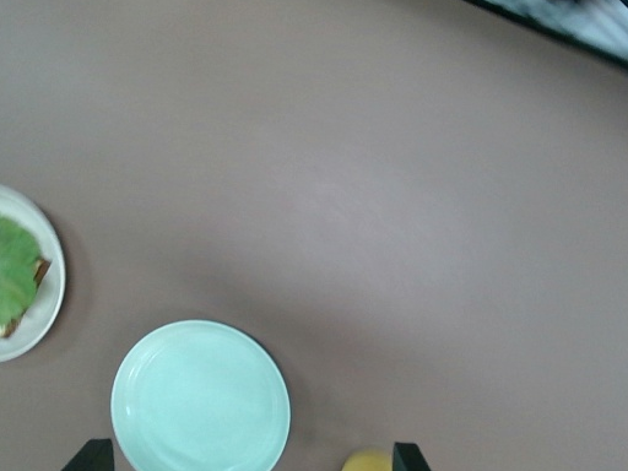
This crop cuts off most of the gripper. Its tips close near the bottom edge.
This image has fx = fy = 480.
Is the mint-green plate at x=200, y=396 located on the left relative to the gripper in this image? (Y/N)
Y
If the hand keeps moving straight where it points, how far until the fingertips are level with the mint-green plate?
The mint-green plate is 35.2 centimeters ahead.
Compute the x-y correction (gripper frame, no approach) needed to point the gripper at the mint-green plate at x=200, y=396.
It's 8.4 centimeters to the left and 10.9 centimeters down.
